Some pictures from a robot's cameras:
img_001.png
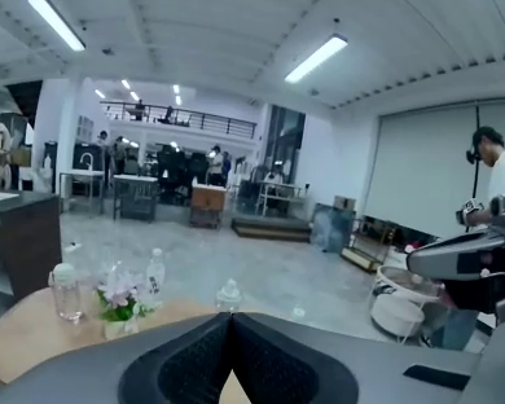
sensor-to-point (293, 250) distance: 3.08 meters
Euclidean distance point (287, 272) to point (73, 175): 3.73 meters
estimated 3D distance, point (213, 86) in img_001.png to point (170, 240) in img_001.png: 2.83 meters
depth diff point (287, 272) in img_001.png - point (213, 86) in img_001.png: -1.09 meters
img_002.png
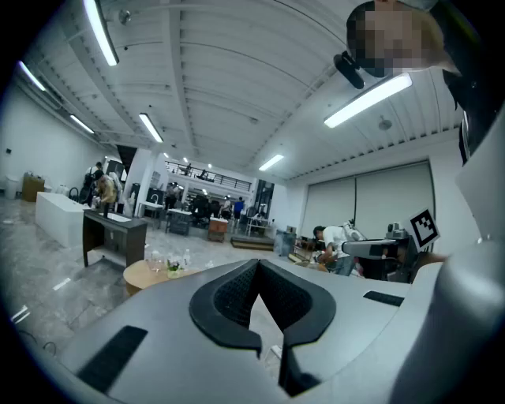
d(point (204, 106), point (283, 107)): 1.38 meters
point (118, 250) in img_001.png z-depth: 1.84 meters
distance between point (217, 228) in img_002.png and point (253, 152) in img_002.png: 2.59 meters
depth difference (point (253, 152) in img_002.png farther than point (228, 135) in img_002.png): 0.61 meters
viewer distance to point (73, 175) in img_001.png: 2.57 meters
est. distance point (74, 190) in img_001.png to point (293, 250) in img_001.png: 4.15 meters
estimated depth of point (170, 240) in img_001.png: 2.50 meters
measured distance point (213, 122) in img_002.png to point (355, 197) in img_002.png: 3.63 meters
